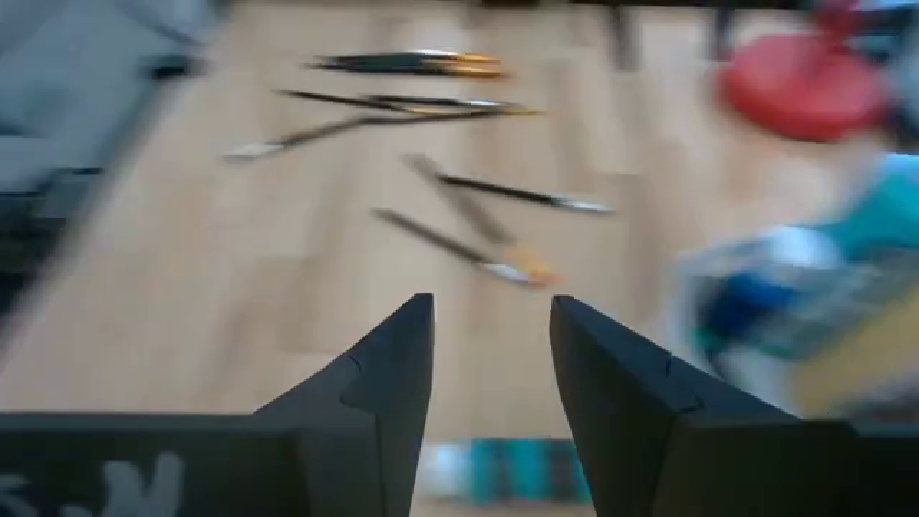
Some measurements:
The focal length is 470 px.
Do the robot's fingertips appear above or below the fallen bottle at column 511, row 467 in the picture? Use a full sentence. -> In the picture, the robot's fingertips are above the fallen bottle at column 511, row 467.
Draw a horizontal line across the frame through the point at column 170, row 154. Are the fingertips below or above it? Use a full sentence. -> In the frame, the fingertips are below the point at column 170, row 154.
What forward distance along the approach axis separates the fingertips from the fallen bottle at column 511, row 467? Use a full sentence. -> The forward offset of the fallen bottle at column 511, row 467 from the gripper's fingertips along the tool axis is 92 mm.
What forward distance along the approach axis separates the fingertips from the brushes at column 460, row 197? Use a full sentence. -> The forward offset of the brushes at column 460, row 197 from the gripper's fingertips along the tool axis is 290 mm.
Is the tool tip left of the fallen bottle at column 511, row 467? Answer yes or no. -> Yes.
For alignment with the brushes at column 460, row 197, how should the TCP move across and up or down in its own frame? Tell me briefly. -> You'd move 8 mm left and 33 mm down.
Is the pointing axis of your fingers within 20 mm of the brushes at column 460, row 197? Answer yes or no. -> No.
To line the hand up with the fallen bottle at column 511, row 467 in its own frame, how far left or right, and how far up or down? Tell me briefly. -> The gripper should go 18 mm right and 129 mm down.
